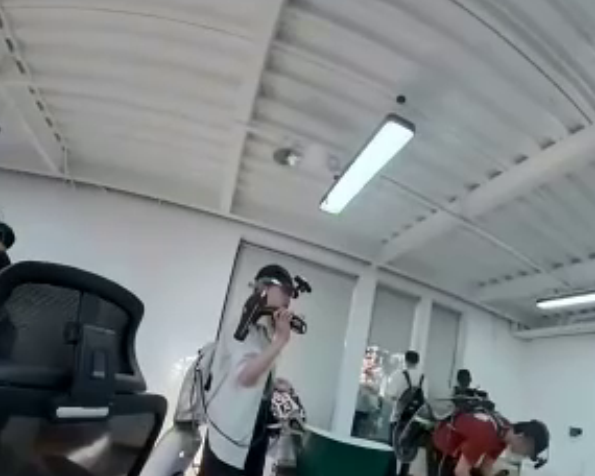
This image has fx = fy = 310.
From where the camera stands, is the surface at x=408, y=197 or the surface at x=525, y=122 closer? Tell me briefly. -> It's the surface at x=525, y=122.
From this vantage point, how far off is the surface at x=585, y=109? (in meters) Tell me briefly. -> Around 1.52 meters.
Estimate how far from the lens the surface at x=184, y=105 is. (in meters) Tell me briefly. -> That's 2.48 meters.
